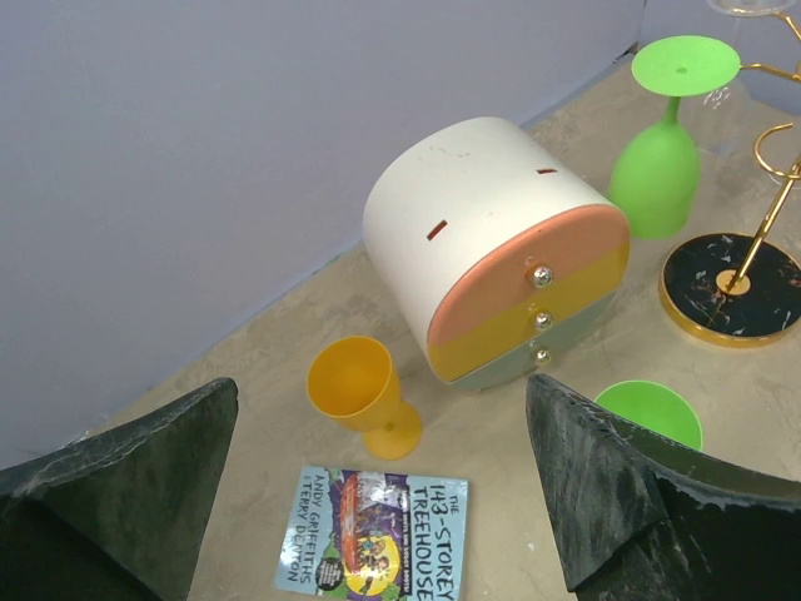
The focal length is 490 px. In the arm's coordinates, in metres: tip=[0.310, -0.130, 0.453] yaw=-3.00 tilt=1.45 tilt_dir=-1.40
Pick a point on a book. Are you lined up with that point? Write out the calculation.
Book: pixel (371, 535)
Where the gripper would land if it went straight down: (493, 569)
Gap right in the picture ≈ -0.125 m
Gap up in the picture ≈ 0.034 m
Picture right, in the arm's axes = (cos(yaw), sin(yaw)) = (cos(-3.00), sin(-3.00)) = (-0.990, -0.141)
Picture up, in the arm's axes = (-sin(yaw), cos(yaw)) = (0.141, -0.990)
Move = gap right · picture right + gap up · picture up = -0.125 · (-0.990, -0.141) + 0.034 · (0.141, -0.990) = (0.129, -0.016) m
New position = tip + move = (0.310, -0.130) + (0.129, -0.016) = (0.439, -0.146) m
Distance to move = √(0.129² + (-0.016)²) = 0.130 m
Lined up (within 0.02 m)? 0.130 ≥ 0.02, so no
